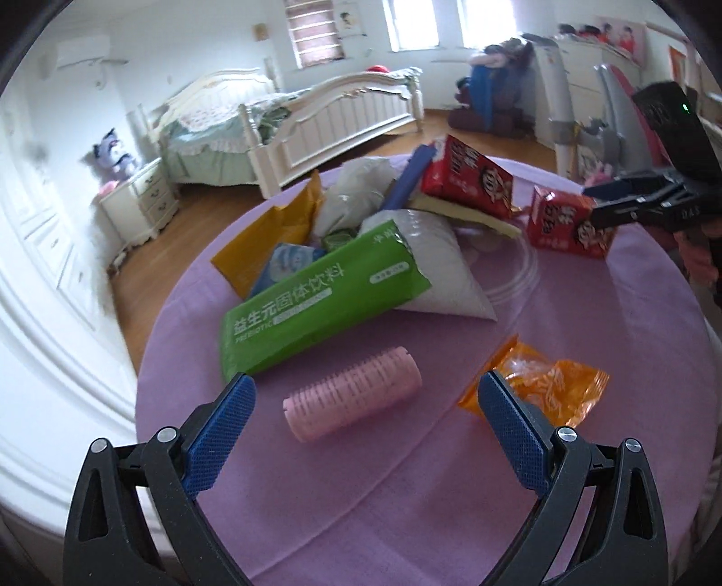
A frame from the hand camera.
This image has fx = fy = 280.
How far are the green packet seen at column 316, row 298 and the pink hair roller seen at column 352, row 395 from each other?
A) 4.3 centimeters
B) 7.0 centimeters
-> B
How far off is the purple cloth seen at column 587, row 316 from whoever took this picture?
A) 17.0 centimeters
B) 8.0 centimeters
-> A
Estimate the distance between the camera and the white pouch seen at column 433, row 271.
A) 19.3 centimeters
B) 39.9 centimeters
-> A
